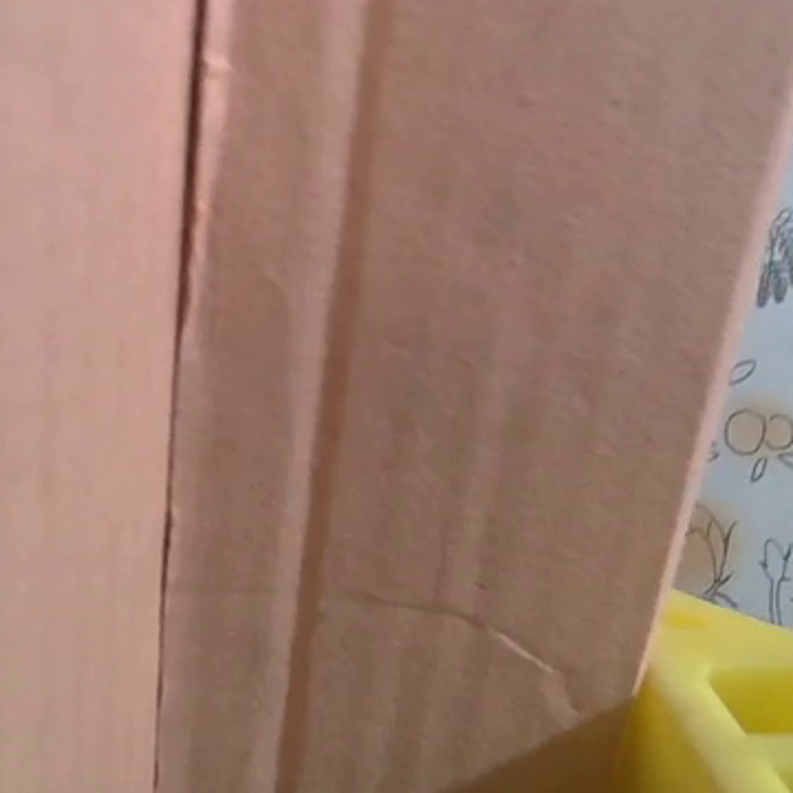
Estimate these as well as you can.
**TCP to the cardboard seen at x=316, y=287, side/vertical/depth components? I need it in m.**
Go 0.005m to the left, 0.046m up and 0.013m back.

